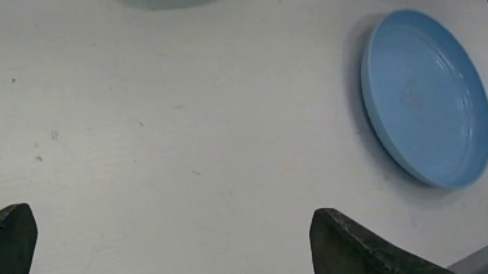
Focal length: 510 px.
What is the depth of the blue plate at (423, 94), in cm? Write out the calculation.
Actual span ≈ 19.9 cm
Opposite edges: (384, 18), (468, 186)
Span in pixels = sqrt((468 - 384)^2 + (186 - 18)^2) = 188 px
Distance = focal length * actual span / span in pixels = 510 * 19.9 / 188 = 54.0 cm
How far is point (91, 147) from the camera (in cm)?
35.5
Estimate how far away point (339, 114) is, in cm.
49.0
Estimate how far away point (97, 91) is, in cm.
36.7
